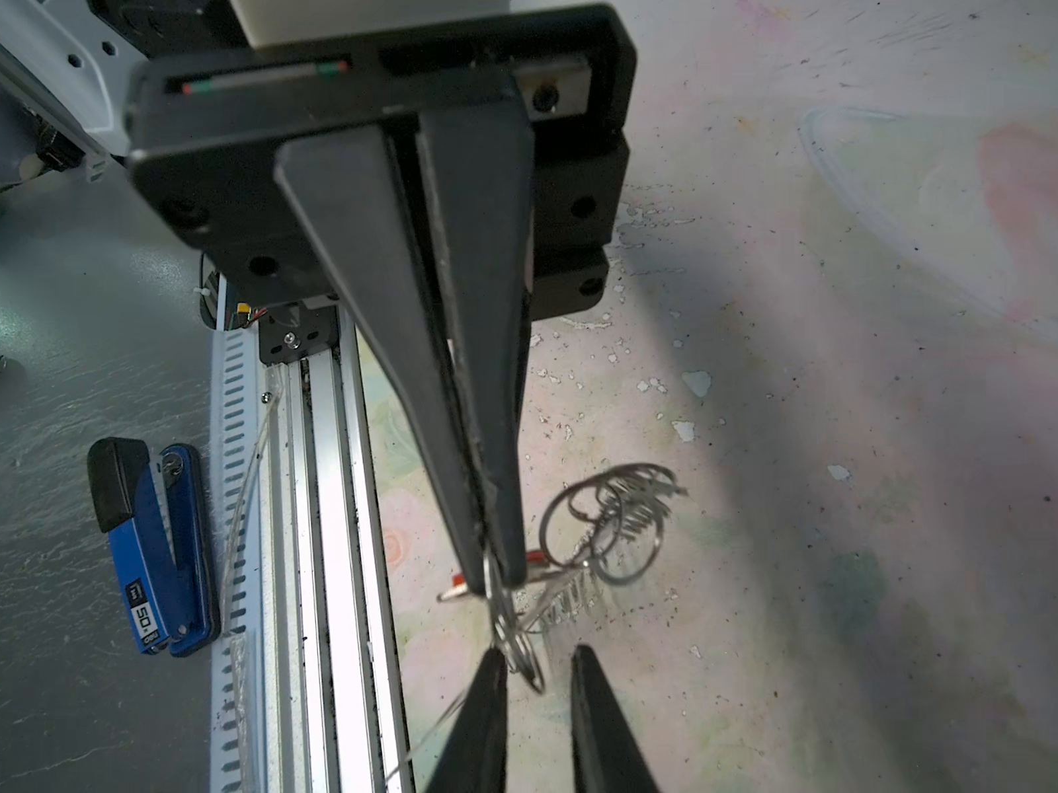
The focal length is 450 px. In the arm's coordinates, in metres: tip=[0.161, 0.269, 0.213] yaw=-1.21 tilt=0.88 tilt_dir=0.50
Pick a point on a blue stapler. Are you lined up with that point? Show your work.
Blue stapler: pixel (151, 542)
Where the gripper would land if it went straight down: (584, 633)
Error right in the picture ≈ -0.301 m
Error up in the picture ≈ 0.050 m
Picture right, in the arm's axes = (cos(yaw), sin(yaw)) = (cos(-1.21), sin(-1.21)) = (0.353, -0.936)
Picture up, in the arm's axes = (-sin(yaw), cos(yaw)) = (0.936, 0.353)
Move = error right × picture right + error up × picture up = -0.301 × (0.353, -0.936) + 0.050 × (0.936, 0.353) = (-0.059, 0.299) m
New position = tip + move = (0.161, 0.269) + (-0.059, 0.299) = (0.102, 0.568) m
Length of the move = √((-0.059)² + 0.299²) = 0.305 m
Lined up (within 0.02 m)? 0.305 ≥ 0.02, so no
